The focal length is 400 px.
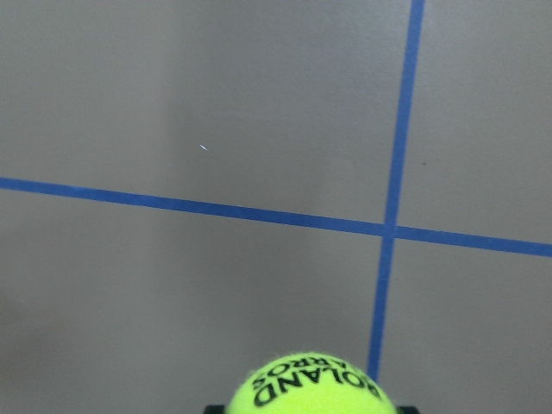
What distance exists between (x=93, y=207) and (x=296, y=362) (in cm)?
32.5

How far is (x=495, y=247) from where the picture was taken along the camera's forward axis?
0.338 meters

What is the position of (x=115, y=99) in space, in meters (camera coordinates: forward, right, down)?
(0.375, -0.152, -0.100)

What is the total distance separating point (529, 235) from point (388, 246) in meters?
0.114

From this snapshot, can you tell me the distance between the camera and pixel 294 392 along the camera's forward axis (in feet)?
0.396

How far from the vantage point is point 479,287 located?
341mm

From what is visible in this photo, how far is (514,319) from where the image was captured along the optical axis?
336 millimetres

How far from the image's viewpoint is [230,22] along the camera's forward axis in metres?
0.356

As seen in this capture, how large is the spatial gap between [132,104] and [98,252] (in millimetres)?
145

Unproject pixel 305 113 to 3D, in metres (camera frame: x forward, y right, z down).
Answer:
(0.350, 0.026, -0.081)

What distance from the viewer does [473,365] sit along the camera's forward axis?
34.3 cm

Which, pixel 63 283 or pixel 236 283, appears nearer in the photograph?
pixel 236 283

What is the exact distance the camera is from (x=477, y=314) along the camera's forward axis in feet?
1.121

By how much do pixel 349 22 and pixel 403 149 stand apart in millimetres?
118

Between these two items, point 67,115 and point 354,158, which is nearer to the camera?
point 354,158

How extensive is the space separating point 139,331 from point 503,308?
1.076 feet

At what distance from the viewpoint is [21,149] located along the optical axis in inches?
15.60

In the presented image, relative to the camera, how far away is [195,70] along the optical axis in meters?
0.362

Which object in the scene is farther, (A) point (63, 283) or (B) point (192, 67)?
(A) point (63, 283)

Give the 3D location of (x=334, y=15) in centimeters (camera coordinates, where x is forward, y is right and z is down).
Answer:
(34.2, 5.0, -16.3)

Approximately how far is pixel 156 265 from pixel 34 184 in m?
0.150
